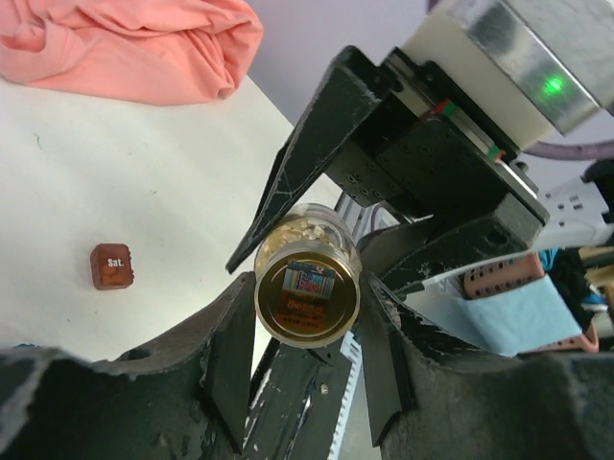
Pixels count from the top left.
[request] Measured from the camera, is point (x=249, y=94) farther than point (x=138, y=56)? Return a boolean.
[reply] true
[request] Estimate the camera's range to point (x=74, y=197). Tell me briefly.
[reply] The depth at point (x=74, y=197) is 13.5 inches.
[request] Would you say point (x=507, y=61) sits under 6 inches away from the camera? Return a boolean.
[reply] true
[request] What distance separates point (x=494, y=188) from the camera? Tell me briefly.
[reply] The range from the camera to point (x=494, y=188) is 5.4 inches.
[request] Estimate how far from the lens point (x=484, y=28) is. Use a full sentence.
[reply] In this image, the depth of point (x=484, y=28) is roughly 4.2 inches.
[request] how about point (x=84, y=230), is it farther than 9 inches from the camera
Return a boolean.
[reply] true
